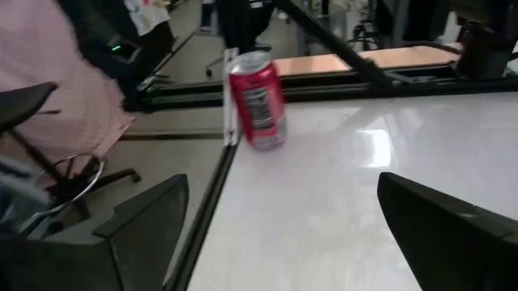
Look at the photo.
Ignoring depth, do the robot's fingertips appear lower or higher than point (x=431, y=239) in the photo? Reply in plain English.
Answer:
The robot's fingertips are higher in the photo.
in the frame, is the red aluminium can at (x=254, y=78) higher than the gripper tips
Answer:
Yes.
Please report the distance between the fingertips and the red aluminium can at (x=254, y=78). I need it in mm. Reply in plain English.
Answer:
That's about 228 millimetres.
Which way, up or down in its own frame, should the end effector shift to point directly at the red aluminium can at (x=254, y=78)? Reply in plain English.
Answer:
You'd move up.
